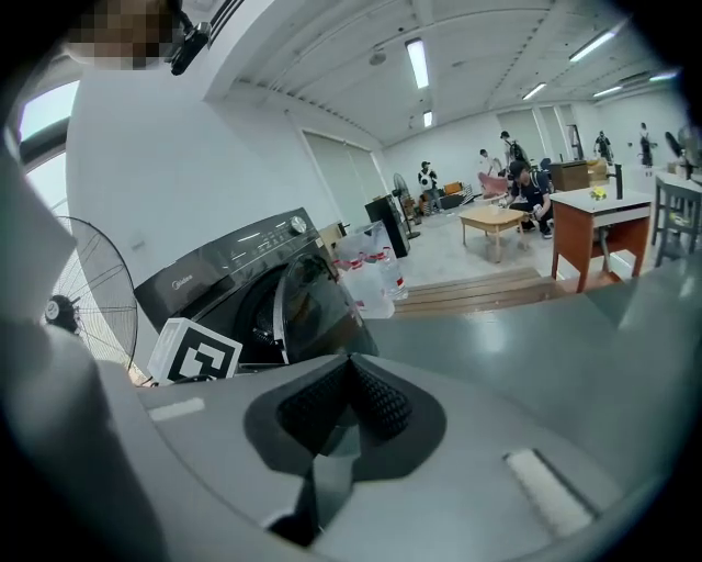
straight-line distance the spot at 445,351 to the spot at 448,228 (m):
3.18
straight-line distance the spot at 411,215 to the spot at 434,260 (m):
3.40
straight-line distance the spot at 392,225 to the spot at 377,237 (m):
0.99
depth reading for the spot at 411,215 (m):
5.02
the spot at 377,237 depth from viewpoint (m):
1.77
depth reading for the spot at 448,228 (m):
3.13
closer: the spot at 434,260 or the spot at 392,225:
spot at 434,260
